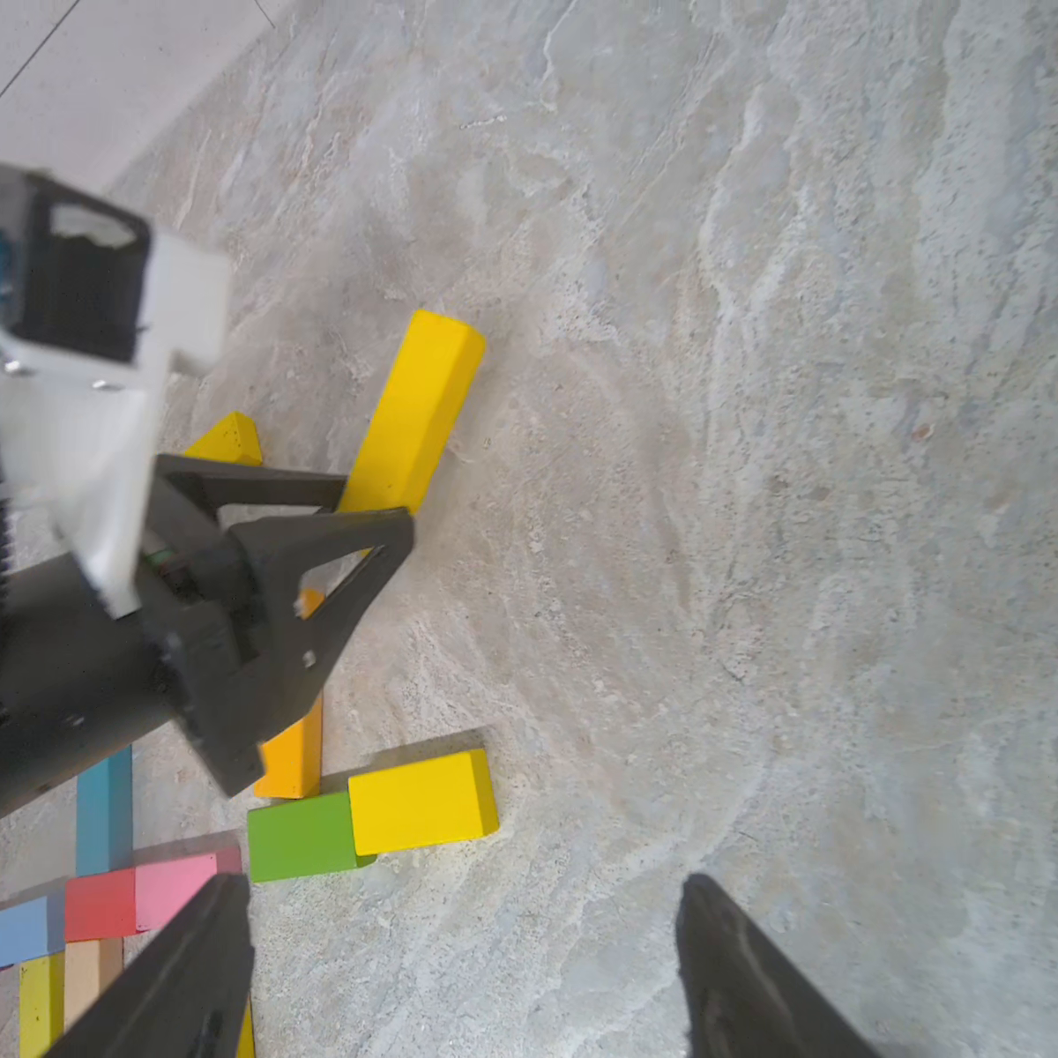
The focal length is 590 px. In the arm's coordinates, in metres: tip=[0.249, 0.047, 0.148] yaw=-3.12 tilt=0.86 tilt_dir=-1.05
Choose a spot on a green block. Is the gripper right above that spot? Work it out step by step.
Green block: at (296, 831)
Spot straight below the gripper: (645, 807)
Offset right in the picture ≈ -0.147 m
Offset up in the picture ≈ -0.016 m
Picture right, in the arm's axes = (cos(yaw), sin(yaw)) = (cos(-3.12), sin(-3.12)) = (-1.000, -0.022)
Picture up, in the arm's axes = (-sin(yaw), cos(yaw)) = (0.022, -1.000)
Move = offset right × picture right + offset up × picture up = -0.147 × (-1.000, -0.022) + (-0.016) × (0.022, -1.000) = (0.147, 0.019) m
New position = tip + move = (0.249, 0.047) + (0.147, 0.019) = (0.396, 0.066) m
Length of the move = √(0.147² + 0.019²) = 0.148 m
Lined up (within 0.02 m)? 0.148 ≥ 0.02, so no
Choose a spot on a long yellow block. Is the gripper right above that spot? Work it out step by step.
Long yellow block: at (43, 972)
Spot straight below the gripper: (645, 807)
Offset right in the picture ≈ -0.329 m
Offset up in the picture ≈ -0.097 m
Picture right, in the arm's axes = (cos(yaw), sin(yaw)) = (cos(-3.12), sin(-3.12)) = (-1.000, -0.022)
Picture up, in the arm's axes = (-sin(yaw), cos(yaw)) = (0.022, -1.000)
Move = offset right × picture right + offset up × picture up = -0.329 × (-1.000, -0.022) + (-0.097) × (0.022, -1.000) = (0.327, 0.104) m
New position = tip + move = (0.249, 0.047) + (0.327, 0.104) = (0.576, 0.151) m
Length of the move = √(0.327² + 0.104²) = 0.343 m
Lined up (within 0.02 m)? 0.343 ≥ 0.02, so no
